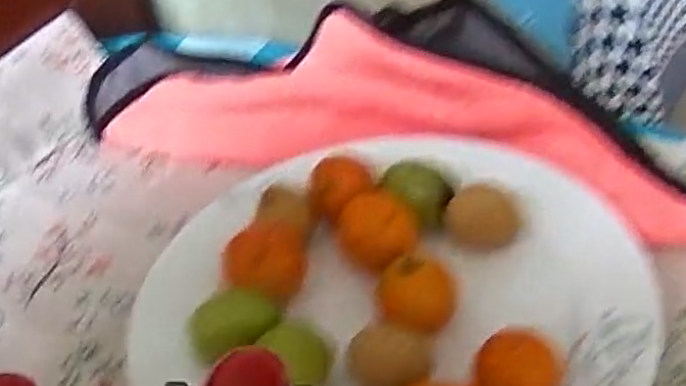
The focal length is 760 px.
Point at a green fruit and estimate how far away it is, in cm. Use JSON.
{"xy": [237, 318], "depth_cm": 27.6}
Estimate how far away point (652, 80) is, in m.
0.481
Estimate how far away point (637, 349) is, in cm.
23.7
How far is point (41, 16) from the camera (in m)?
0.502
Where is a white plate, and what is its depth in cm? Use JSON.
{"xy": [578, 276], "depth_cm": 27.5}
